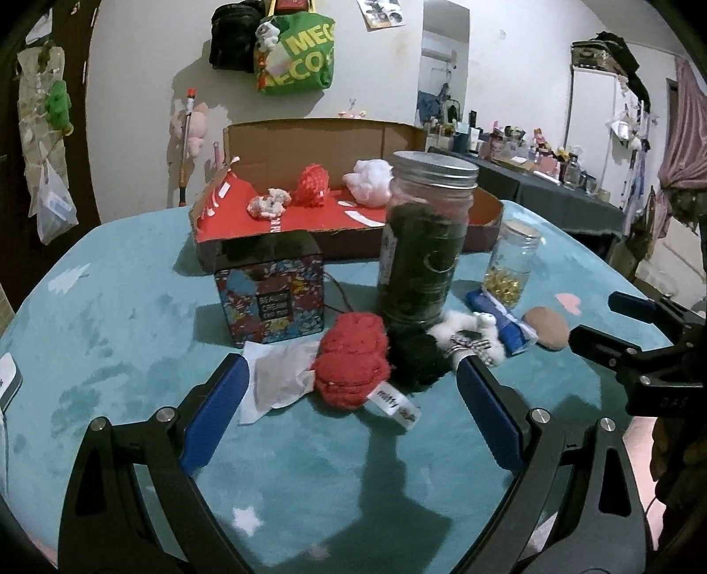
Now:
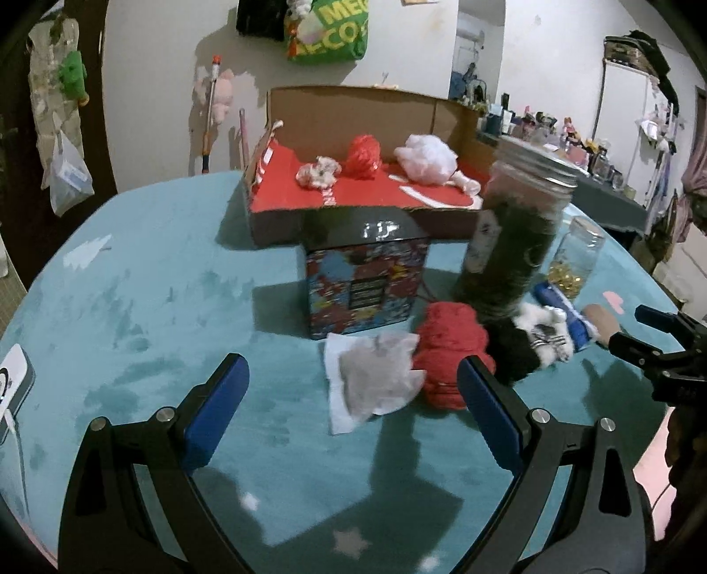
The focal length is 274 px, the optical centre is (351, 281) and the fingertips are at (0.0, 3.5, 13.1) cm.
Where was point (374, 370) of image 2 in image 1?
[273, 371]
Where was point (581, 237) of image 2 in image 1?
[514, 241]
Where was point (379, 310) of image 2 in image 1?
[291, 322]
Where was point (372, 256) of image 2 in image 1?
[270, 273]
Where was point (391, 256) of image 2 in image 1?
[287, 272]
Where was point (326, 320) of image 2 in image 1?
[244, 330]
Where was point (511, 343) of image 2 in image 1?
[414, 347]
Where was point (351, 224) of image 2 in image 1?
[257, 247]
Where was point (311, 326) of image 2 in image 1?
[233, 336]
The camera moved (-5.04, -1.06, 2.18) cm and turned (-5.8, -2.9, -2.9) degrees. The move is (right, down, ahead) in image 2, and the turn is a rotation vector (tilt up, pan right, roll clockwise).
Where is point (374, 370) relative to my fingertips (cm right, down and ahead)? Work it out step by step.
Same point in image 1: (273, 371)
Lens distortion: small
With the camera's turn undone = (273, 371) rotated by (5.8, 2.9, 2.9) degrees = (286, 337)
Shift in x = 286 - 374 = -88 px
Pixels from centre = 286 - 351 = -65 px
Depth = (focal length * move right - pixels from centre * move ahead) / shift = (274 * (-5.04) - (-65) * 2.18) / (-88) = (-1380.96 - (-141.7)) / (-88) = -1239.26 / (-88) = 14.1 cm
Right of the camera ≈ 1.3 cm
Down from the camera ≈ 4.8 cm
Offset = (right, down, depth) - fingertips = (1.3, 4.8, 14.1) - (0.0, 3.5, 13.1) = (1.3, 1.3, 1.0) cm
Between the fingers? maybe
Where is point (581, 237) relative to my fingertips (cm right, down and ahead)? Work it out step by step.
Same point in image 1: (514, 241)
Lens distortion: too large to triangulate
Depth by eye ≈ 17.5 cm
Right of the camera ≈ 20.4 cm
Down from the camera ≈ -3.9 cm
Offset = (right, down, depth) - fingertips = (20.4, -3.9, 17.5) - (0.0, 3.5, 13.1) = (20.4, -7.4, 4.4) cm
Between the fingers? no
